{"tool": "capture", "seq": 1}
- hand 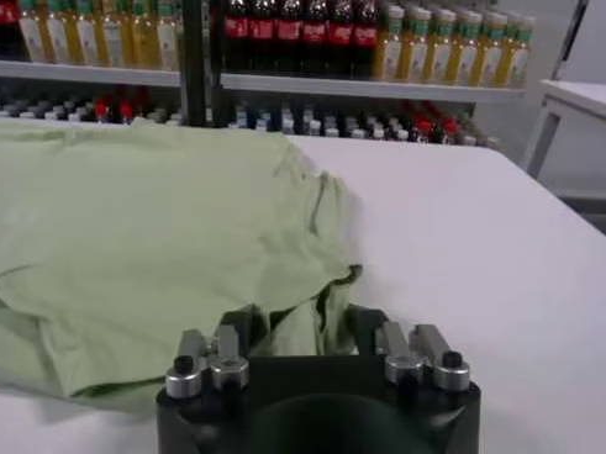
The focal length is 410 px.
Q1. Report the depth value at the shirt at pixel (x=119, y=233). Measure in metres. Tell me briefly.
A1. The depth is 0.272 metres.

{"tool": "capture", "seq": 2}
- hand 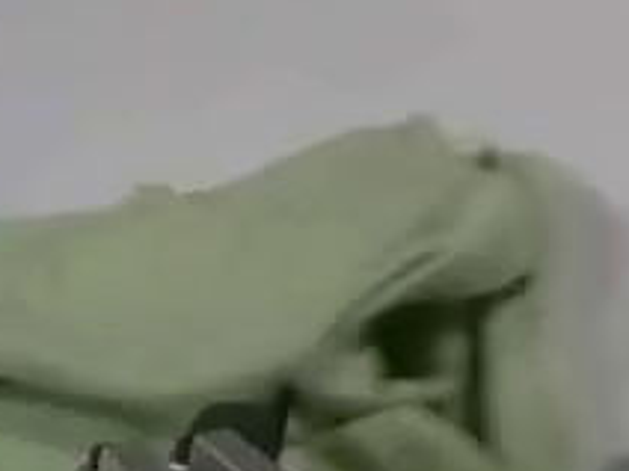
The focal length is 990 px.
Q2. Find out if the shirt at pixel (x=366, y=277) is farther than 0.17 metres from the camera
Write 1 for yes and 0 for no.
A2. 1

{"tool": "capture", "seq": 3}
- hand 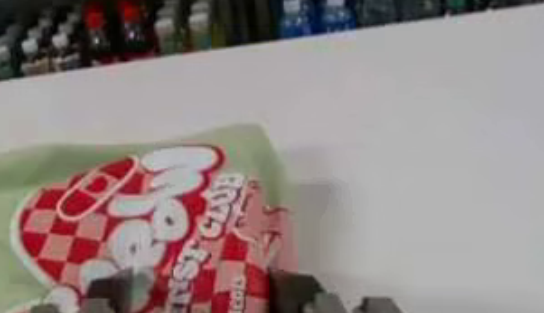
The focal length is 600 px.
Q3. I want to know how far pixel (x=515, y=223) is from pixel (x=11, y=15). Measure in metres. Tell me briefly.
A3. Looks like 1.375 metres.

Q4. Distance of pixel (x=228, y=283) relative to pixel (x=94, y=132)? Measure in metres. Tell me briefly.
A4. The distance is about 0.172 metres.

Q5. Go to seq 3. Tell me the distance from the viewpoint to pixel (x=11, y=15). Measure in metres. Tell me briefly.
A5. Close to 1.370 metres.

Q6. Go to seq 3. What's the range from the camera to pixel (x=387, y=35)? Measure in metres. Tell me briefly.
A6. It's about 0.430 metres away.

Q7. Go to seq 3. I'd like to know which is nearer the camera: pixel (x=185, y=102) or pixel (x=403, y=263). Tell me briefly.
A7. It looks like pixel (x=403, y=263) is nearer.

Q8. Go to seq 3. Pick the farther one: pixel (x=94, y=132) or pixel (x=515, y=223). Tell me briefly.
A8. Pixel (x=94, y=132), it's more distant.

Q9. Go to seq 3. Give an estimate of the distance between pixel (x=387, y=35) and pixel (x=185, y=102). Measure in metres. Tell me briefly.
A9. My estimate is 0.150 metres.

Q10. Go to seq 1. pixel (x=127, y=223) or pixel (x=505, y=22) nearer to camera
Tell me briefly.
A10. Pixel (x=127, y=223) is in front.

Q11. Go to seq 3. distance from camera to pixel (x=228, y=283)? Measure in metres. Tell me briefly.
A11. 0.242 metres.

